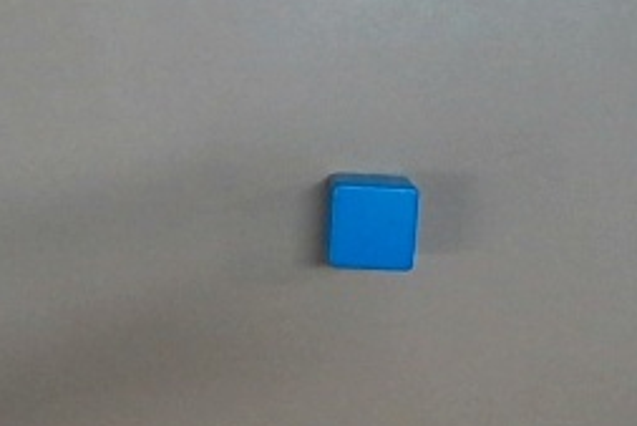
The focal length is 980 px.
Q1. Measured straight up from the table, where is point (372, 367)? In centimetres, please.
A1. ~0 centimetres

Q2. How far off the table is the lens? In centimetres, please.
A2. ~60 centimetres

